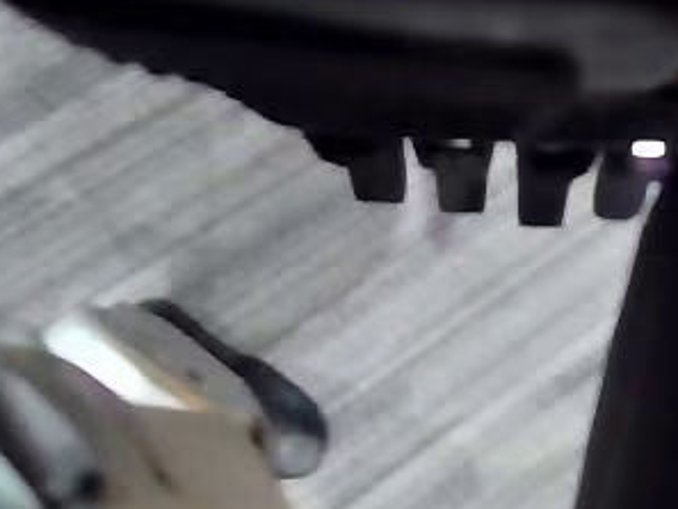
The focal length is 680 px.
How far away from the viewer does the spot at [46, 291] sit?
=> about 632 millimetres
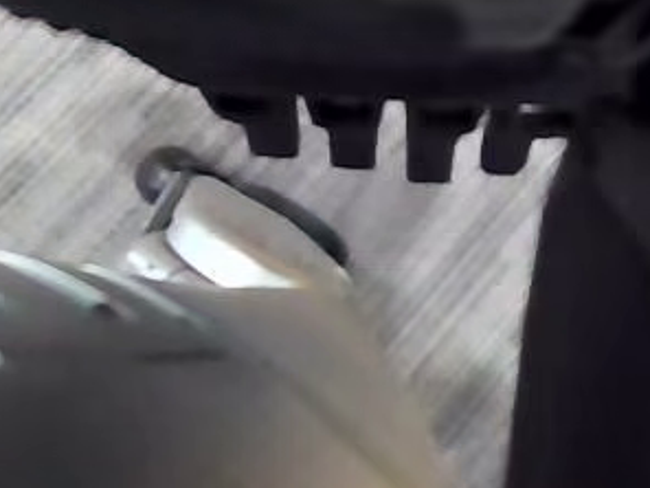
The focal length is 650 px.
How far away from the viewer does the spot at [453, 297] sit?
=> about 617 millimetres
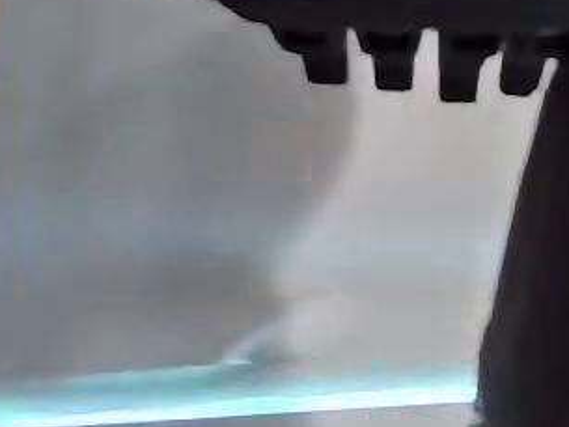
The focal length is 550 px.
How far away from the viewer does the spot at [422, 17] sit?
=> about 60 millimetres
